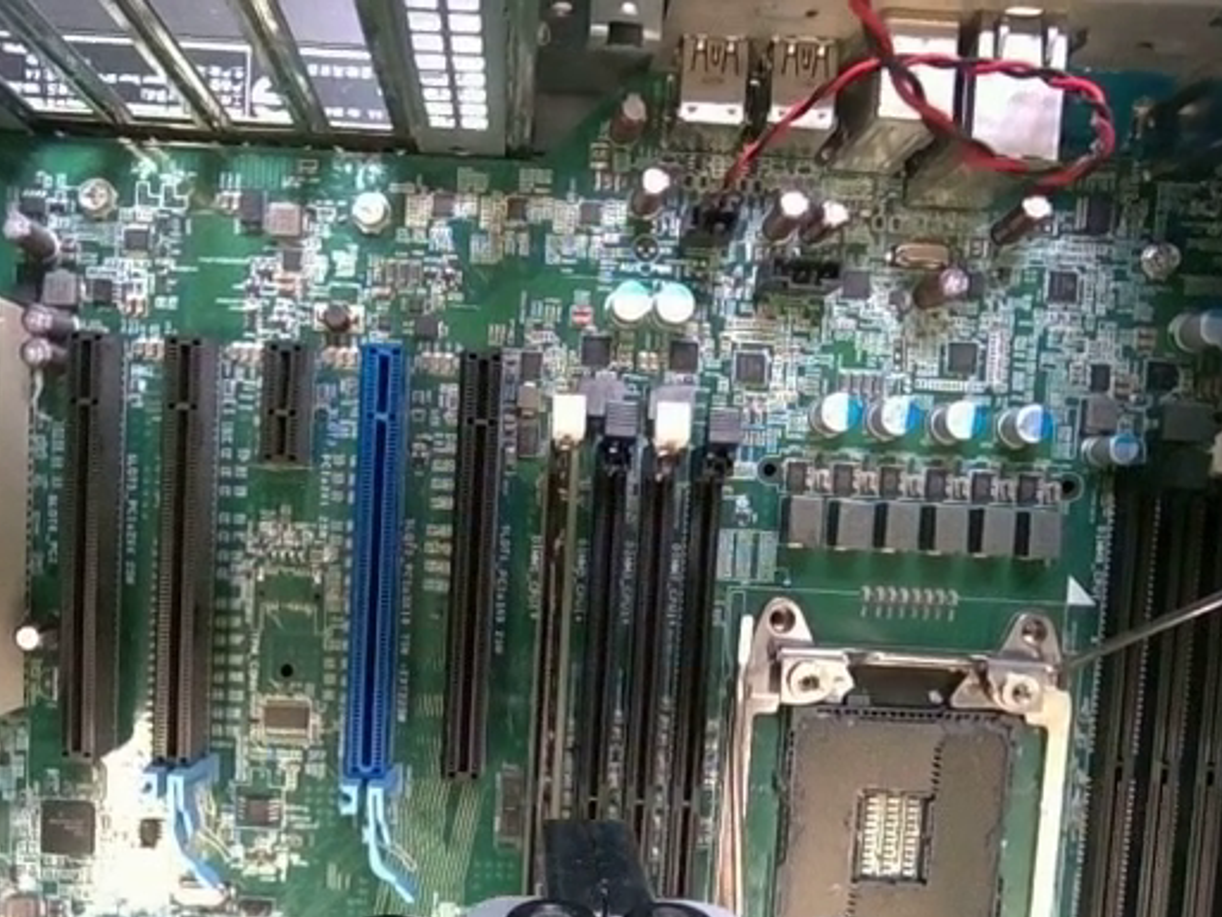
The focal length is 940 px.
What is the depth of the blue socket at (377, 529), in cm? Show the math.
Real span ≈ 9.1 cm
Endpoints: (366, 787), (386, 344)
Span in the image = √((386 - 366)² + (787 - 344)²) = 443 px
Depth = focal length × real span / span in the image = 940 × 9.1 / 443 = 19.3 cm
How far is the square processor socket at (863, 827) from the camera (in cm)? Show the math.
Real span ≈ 4.8 cm
Endpoints: (785, 819), (998, 841)
Span in the image = √((998 - 785)² + (841 - 819)²) = 214 px
Depth = focal length × real span / span in the image = 940 × 4.8 / 214 = 21.1 cm
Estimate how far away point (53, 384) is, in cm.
19.6
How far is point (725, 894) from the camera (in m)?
0.205
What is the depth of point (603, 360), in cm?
19.9
